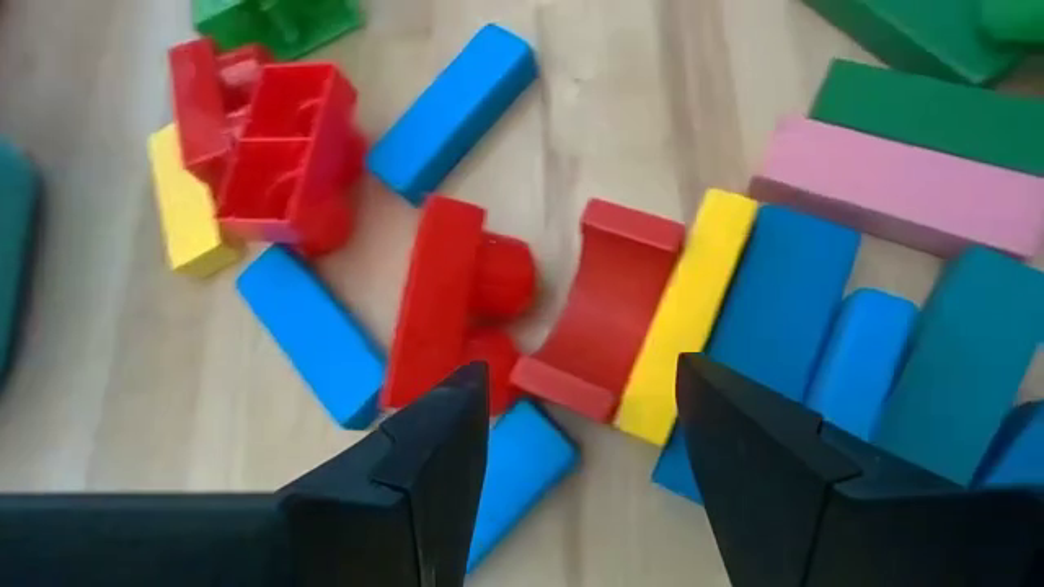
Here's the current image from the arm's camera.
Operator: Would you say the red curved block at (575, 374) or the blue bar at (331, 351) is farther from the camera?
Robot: The blue bar
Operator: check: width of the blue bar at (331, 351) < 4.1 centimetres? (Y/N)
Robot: Y
